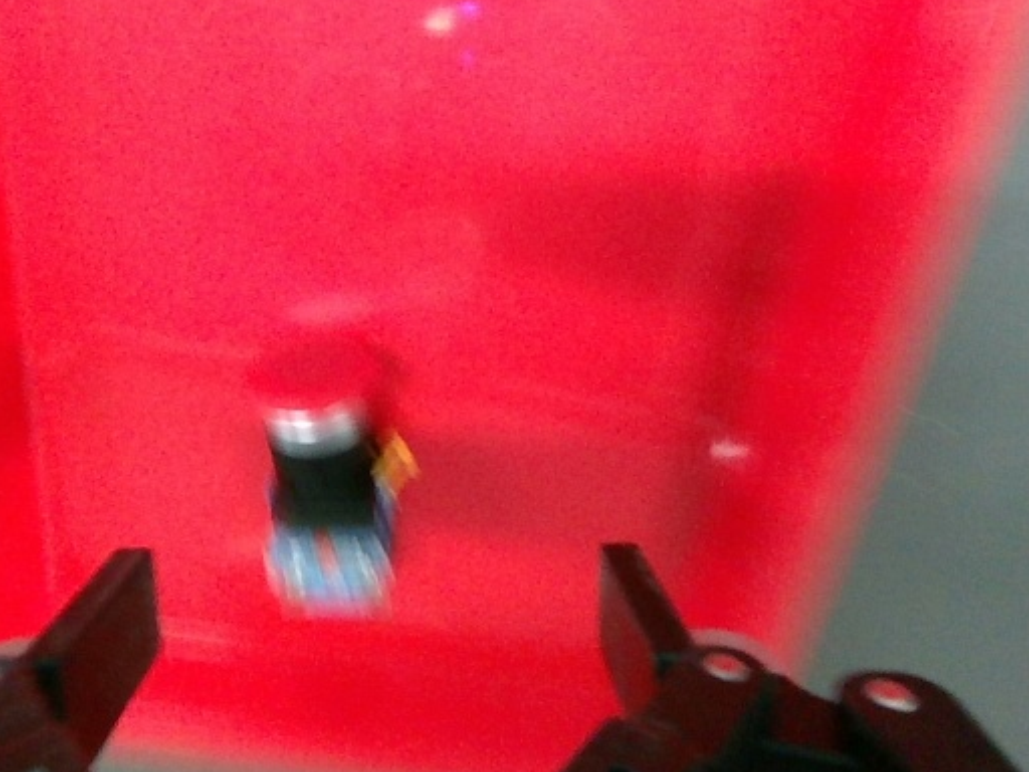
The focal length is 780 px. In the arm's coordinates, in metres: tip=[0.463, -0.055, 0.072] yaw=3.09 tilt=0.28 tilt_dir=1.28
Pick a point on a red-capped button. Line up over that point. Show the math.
Red-capped button: pixel (328, 487)
Spot straight below the gripper: (412, 423)
Gap right in the image ≈ -0.022 m
Gap up in the image ≈ -0.009 m
Image right, in the arm's axes = (cos(yaw), sin(yaw)) = (cos(3.09), sin(3.09)) = (-0.999, 0.052)
Image up, in the arm's axes = (-sin(yaw), cos(yaw)) = (-0.052, -0.999)
Move = gap right × image right + gap up × image up = -0.022 × (-0.999, 0.052) + (-0.009) × (-0.052, -0.999) = (0.022, 0.008) m
Goal = tip + move = (0.463, -0.055) + (0.022, 0.008) = (0.485, -0.047) m
Length of the move = √(0.022² + 0.008²) = 0.023 m
Lined up to begin with (within 0.02 m)? 0.023 ≥ 0.02, so no
